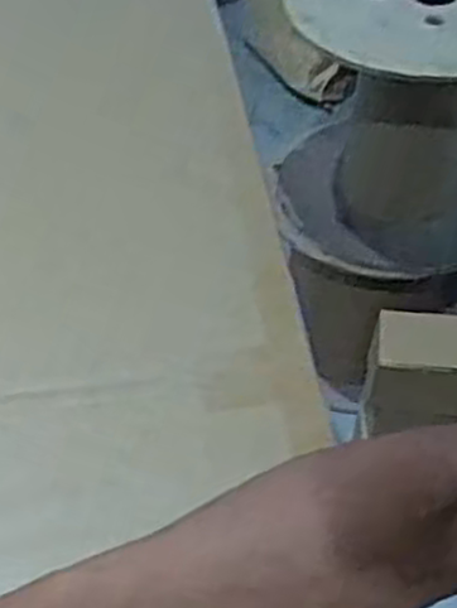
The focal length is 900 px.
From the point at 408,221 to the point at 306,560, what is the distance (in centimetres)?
94.2

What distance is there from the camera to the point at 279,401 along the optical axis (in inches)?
20.80

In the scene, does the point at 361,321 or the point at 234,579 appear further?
the point at 361,321

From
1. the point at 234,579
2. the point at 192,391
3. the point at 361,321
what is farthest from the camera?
the point at 361,321

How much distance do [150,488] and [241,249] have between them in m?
0.18

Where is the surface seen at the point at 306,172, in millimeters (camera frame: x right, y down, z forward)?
(109, -184, 1385)

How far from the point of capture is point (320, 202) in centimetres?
139.2

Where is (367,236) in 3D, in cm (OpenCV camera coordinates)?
(18.2, -8.3, 126.4)

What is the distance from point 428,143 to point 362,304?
27.5 centimetres

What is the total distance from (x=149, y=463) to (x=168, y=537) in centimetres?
11.3

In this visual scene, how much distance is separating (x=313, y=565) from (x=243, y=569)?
0.03 meters

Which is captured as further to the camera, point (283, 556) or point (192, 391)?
point (192, 391)

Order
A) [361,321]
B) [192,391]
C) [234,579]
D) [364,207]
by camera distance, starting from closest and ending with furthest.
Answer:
[234,579]
[192,391]
[364,207]
[361,321]

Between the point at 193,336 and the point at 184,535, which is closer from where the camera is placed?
the point at 184,535

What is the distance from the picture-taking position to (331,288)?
55.40 inches

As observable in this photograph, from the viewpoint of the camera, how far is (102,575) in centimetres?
36.6

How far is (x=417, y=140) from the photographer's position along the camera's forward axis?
121.5cm

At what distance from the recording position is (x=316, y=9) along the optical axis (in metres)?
1.10

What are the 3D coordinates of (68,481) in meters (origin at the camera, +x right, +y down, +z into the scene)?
(-0.089, 0.099, 0.491)

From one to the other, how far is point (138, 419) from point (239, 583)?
16.1cm

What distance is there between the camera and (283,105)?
6.492 ft

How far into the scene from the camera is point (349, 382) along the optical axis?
1460 mm

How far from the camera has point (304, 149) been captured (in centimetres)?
138.6
